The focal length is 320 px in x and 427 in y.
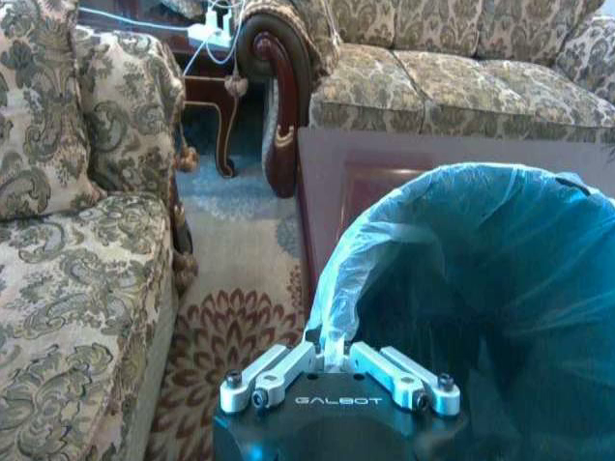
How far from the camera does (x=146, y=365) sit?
64.9cm

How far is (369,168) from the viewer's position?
890mm

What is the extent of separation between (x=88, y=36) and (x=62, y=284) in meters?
0.490

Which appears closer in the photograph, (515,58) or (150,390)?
(150,390)

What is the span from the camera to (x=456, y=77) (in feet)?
5.013

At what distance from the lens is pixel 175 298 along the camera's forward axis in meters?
1.031

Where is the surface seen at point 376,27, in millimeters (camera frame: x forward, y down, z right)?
(1739, -852, 388)

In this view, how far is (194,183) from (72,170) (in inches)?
32.07

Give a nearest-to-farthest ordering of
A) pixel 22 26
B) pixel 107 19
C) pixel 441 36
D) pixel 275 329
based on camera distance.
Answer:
pixel 22 26 < pixel 275 329 < pixel 107 19 < pixel 441 36

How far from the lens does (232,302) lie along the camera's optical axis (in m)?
1.195

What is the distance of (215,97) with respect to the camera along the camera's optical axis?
137.6cm

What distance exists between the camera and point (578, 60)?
1.781m

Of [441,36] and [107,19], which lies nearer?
[107,19]

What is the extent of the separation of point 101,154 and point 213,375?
592 mm

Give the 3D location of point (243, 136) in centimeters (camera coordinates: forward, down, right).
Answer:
(155.7, -35.0, -31.6)

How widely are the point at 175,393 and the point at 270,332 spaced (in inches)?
13.26

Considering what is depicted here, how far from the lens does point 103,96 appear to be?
0.783 meters

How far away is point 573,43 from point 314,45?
1.640 metres

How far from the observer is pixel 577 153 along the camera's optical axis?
1059mm

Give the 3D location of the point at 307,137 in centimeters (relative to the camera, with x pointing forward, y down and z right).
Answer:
(97.5, -21.8, 0.0)

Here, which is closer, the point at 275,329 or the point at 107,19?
the point at 275,329

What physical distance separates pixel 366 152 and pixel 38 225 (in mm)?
838

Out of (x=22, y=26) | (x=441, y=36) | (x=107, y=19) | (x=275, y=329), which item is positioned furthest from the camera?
(x=441, y=36)
